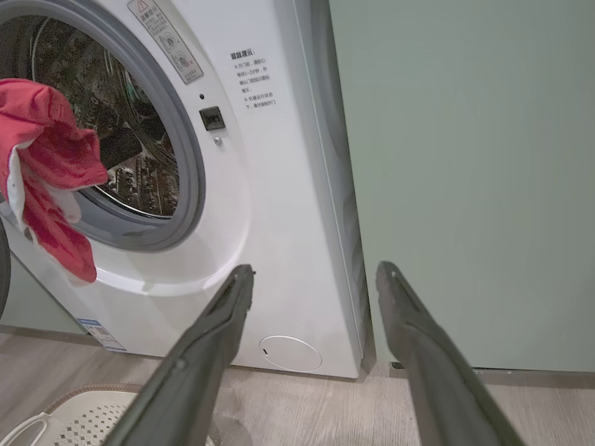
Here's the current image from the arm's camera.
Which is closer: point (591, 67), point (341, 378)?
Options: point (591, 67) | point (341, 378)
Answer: point (591, 67)
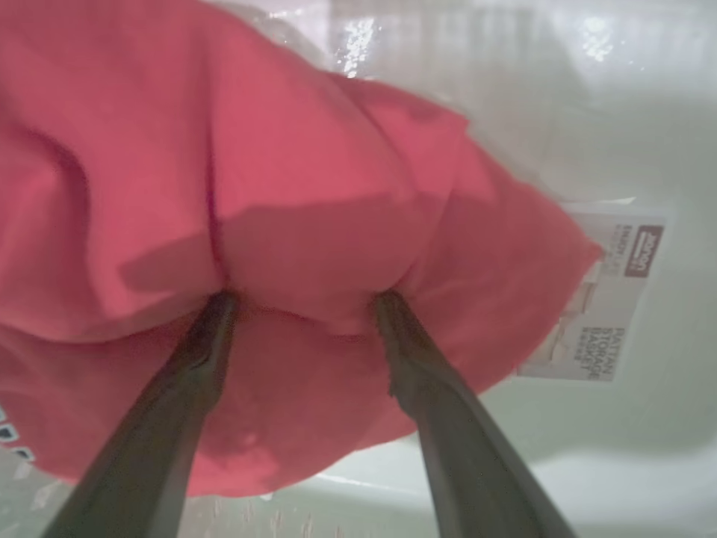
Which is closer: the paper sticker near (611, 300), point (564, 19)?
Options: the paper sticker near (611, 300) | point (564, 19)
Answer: point (564, 19)
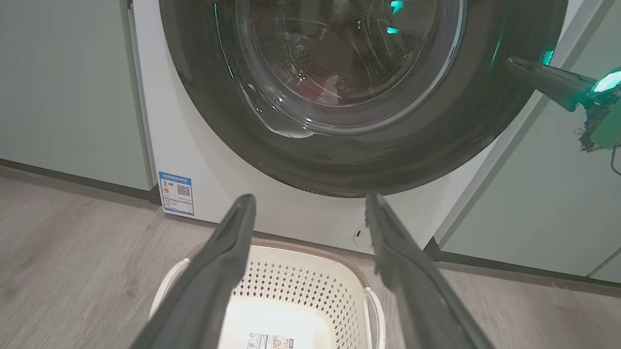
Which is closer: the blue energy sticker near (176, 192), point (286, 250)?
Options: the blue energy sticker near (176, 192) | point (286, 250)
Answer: point (286, 250)
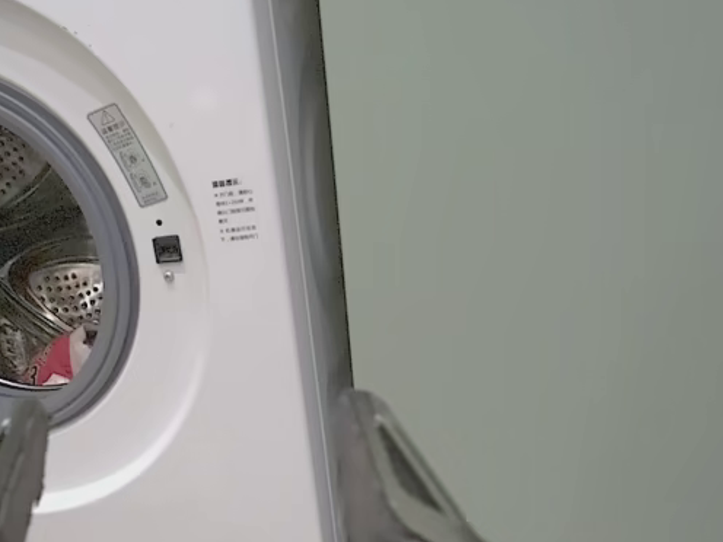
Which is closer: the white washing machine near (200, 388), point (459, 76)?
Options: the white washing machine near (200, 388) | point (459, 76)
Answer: point (459, 76)
